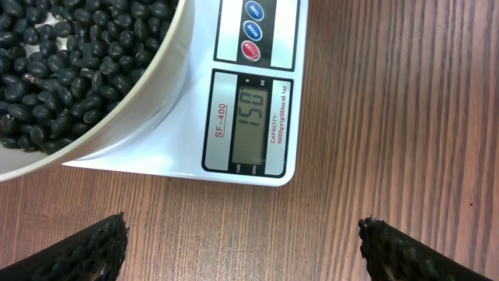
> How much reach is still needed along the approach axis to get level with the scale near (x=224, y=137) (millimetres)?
Still 80 mm.
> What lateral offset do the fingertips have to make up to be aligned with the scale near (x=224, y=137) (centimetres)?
1.7 cm left to line up with the scale near (x=224, y=137).
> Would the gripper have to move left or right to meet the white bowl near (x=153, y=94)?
My answer: left.
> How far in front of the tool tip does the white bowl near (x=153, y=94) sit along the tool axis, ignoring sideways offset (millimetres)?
The white bowl near (x=153, y=94) is 28 mm ahead.
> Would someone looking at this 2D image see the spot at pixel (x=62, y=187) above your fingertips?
Yes.
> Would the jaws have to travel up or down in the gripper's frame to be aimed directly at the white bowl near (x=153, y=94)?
For pointing at the white bowl near (x=153, y=94), the required vertical shift in the end effector's frame is up.
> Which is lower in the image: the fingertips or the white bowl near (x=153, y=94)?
In the image, the fingertips appear lower than the white bowl near (x=153, y=94).
